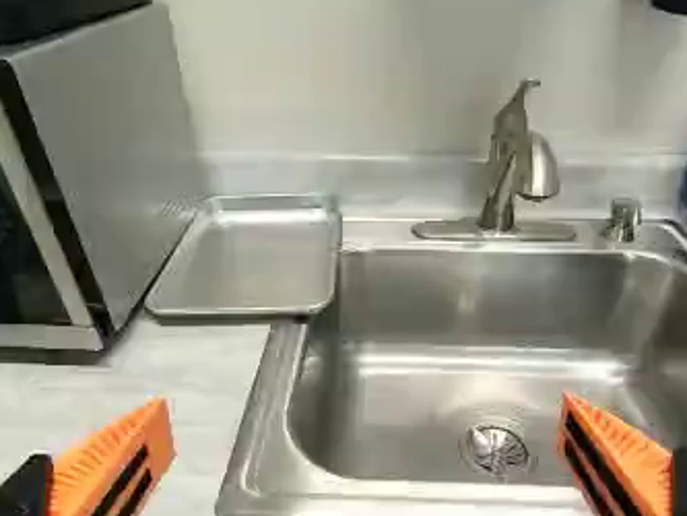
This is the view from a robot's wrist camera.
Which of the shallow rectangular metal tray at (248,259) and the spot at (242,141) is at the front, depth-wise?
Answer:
The shallow rectangular metal tray at (248,259).
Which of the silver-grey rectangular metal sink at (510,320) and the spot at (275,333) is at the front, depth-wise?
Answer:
The spot at (275,333).
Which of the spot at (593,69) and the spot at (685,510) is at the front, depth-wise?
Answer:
The spot at (685,510).
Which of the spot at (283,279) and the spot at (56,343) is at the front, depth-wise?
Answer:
The spot at (56,343).
